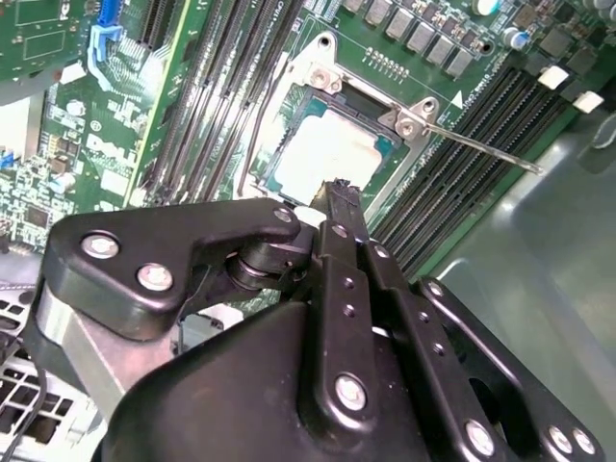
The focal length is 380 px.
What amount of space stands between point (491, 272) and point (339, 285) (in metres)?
0.132

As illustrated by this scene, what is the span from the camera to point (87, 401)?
9.68 inches

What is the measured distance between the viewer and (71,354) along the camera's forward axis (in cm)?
6.8

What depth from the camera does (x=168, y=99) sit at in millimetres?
161

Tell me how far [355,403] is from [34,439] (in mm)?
248

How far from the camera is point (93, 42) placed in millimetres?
154

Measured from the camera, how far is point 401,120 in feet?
0.577

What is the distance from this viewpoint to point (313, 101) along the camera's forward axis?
0.174 metres

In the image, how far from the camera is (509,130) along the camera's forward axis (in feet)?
0.580

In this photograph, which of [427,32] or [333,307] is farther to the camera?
[427,32]

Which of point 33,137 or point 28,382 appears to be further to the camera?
point 28,382

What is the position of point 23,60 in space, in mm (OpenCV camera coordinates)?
(-92, -55, 122)

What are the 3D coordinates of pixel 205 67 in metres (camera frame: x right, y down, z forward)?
(-0.045, -0.072, 0.169)

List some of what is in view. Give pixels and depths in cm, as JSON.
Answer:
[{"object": "cpu", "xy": [326, 153], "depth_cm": 18.4}]

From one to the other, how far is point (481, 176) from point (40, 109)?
22.2 cm

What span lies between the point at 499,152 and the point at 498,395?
79 millimetres

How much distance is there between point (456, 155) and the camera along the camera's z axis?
18.8 centimetres

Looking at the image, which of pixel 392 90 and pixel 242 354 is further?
pixel 392 90
